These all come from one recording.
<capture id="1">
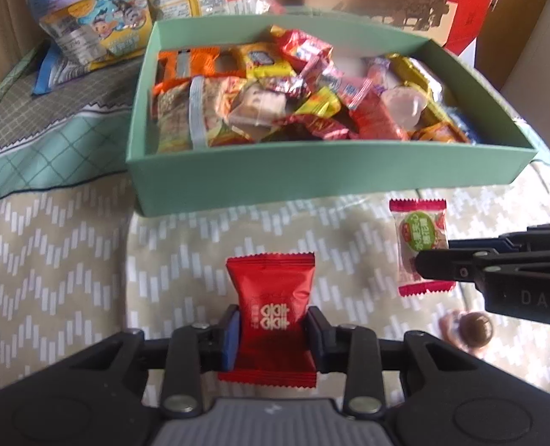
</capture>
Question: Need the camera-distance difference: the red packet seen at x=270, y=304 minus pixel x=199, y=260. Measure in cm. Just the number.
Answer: -4.8

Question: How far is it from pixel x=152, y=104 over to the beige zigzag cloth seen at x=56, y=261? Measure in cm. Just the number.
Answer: 14.5

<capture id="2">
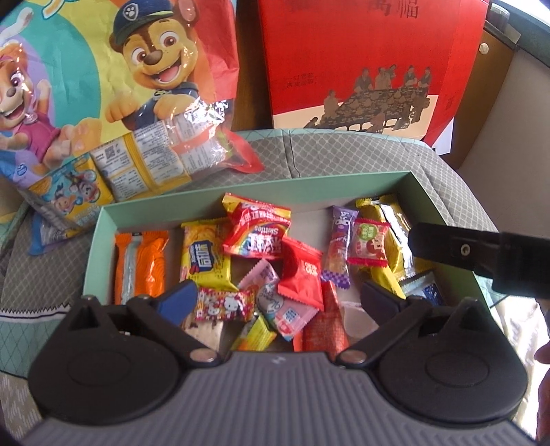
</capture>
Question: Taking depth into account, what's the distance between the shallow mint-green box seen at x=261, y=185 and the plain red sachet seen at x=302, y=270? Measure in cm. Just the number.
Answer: 9.9

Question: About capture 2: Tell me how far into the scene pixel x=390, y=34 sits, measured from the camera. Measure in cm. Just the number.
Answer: 27.7

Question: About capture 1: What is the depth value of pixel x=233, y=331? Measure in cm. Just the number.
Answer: 11.8

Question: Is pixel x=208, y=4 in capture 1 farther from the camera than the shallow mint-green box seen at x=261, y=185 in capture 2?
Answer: Yes.

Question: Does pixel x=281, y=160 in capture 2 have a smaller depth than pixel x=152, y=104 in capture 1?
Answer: No.

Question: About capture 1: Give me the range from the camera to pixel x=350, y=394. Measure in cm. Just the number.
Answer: 6.3

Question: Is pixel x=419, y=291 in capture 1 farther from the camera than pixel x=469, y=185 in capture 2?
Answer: No.

